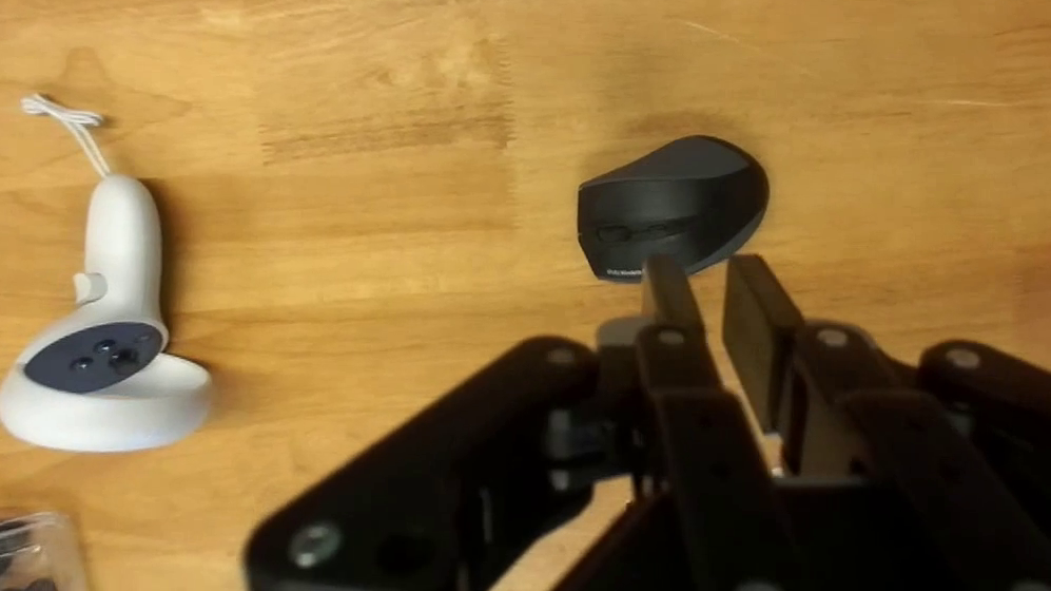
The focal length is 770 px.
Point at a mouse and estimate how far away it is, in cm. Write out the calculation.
Location: (661, 209)
Opposite edges: (583, 251), (764, 172)
Apparent span = √((764 - 583)² + (251 - 172)²) = 197 px
Real span ≈ 10.3 cm
Depth = focal length × real span / apparent span = 770 × 10.3 / 197 = 40.3 cm
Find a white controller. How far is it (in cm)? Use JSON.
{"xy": [123, 236], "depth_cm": 40.2}
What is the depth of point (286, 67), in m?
0.407
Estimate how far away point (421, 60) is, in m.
0.407
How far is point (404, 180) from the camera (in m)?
0.423
